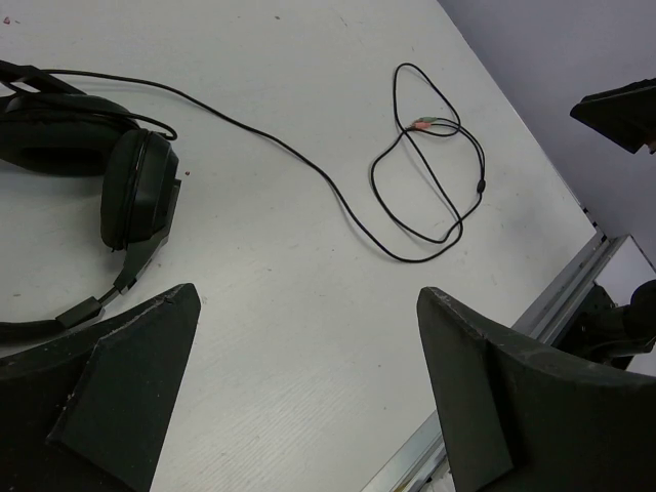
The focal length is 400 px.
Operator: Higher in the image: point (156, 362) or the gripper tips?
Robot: the gripper tips
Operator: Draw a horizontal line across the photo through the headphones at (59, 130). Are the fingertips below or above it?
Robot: below
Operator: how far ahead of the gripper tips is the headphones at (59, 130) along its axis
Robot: 14.1 cm
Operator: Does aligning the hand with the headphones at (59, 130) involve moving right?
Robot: no
